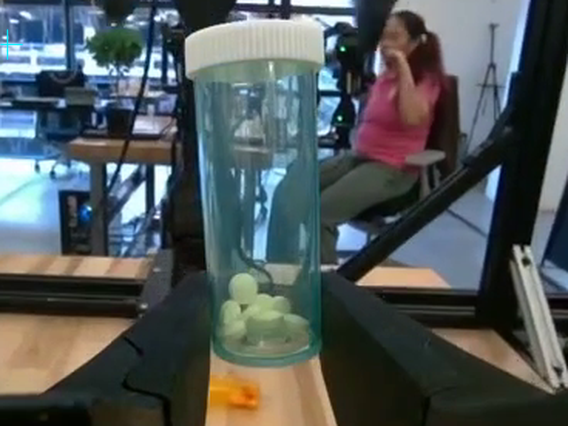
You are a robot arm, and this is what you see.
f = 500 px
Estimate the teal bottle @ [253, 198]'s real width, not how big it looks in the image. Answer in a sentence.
The real width of the teal bottle @ [253, 198] is roughly 0.024 m.

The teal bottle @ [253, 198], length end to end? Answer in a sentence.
From one end to the other, the teal bottle @ [253, 198] is roughly 0.067 m.

